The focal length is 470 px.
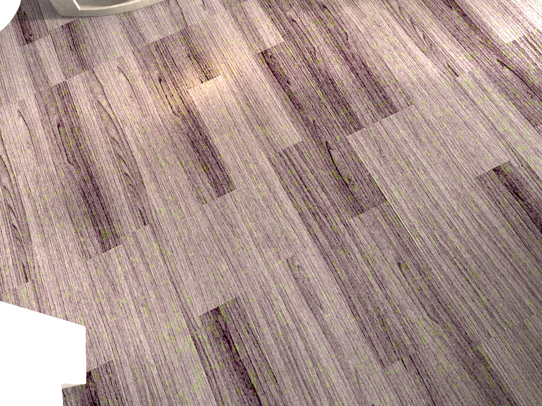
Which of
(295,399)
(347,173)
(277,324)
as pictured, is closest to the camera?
(295,399)

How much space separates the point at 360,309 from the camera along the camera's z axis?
120cm

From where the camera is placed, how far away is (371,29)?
61.9 inches

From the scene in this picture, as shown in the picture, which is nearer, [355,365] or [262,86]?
[355,365]

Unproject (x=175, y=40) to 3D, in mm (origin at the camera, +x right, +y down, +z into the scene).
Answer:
(-334, -504, 1642)

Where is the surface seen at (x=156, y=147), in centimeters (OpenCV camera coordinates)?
(-36, -12, 147)

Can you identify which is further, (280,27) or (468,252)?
(280,27)

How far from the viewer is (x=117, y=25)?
67.0 inches

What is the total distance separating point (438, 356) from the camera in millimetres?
1137

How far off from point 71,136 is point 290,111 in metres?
0.71

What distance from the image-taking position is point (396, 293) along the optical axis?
3.97 ft

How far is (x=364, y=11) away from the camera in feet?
5.27

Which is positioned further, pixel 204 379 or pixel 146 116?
pixel 146 116

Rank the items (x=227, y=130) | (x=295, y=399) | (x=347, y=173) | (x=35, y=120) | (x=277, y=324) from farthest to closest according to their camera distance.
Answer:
(x=35, y=120), (x=227, y=130), (x=347, y=173), (x=277, y=324), (x=295, y=399)

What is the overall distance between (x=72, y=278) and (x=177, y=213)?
0.34 m

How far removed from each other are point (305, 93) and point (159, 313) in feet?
2.60

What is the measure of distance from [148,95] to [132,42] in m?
0.25

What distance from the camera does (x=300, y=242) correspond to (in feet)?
4.24

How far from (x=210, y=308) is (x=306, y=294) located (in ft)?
0.84

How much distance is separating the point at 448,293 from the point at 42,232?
1153 mm

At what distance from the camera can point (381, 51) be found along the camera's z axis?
5.02ft

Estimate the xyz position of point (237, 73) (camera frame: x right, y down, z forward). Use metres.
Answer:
(-0.11, -0.37, 1.56)

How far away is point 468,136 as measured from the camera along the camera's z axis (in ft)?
4.50
